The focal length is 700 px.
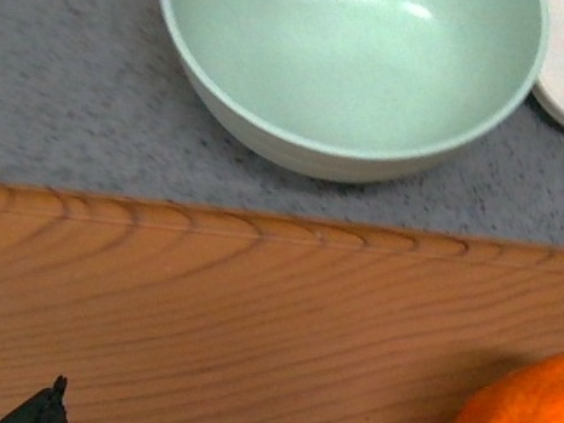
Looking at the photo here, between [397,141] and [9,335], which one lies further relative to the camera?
[397,141]

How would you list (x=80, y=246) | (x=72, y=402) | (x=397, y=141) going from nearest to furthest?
1. (x=72, y=402)
2. (x=80, y=246)
3. (x=397, y=141)

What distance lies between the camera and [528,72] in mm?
245

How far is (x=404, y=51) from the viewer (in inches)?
11.83

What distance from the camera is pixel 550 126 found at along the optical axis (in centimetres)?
30.8

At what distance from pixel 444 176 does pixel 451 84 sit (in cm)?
3.7

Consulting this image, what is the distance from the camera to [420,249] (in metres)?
0.258

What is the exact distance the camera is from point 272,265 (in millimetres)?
249

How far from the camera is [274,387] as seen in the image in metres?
0.229

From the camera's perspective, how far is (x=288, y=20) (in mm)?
299

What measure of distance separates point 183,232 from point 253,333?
45 millimetres

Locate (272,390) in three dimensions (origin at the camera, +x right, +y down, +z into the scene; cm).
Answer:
(-0.3, 6.0, 22.9)

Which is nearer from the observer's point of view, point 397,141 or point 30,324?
point 30,324

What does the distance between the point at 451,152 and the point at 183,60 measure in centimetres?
9.2

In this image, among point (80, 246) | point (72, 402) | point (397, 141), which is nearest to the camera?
point (72, 402)

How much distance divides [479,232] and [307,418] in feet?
0.354

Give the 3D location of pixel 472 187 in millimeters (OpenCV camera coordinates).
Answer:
(78, -10, 288)

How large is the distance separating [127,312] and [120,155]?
0.229 feet

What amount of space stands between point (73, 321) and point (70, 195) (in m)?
0.048

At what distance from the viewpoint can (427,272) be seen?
255 mm

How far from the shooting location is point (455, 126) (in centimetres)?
26.6

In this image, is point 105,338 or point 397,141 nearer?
point 105,338

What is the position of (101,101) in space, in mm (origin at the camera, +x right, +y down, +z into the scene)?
(-72, -43, 286)
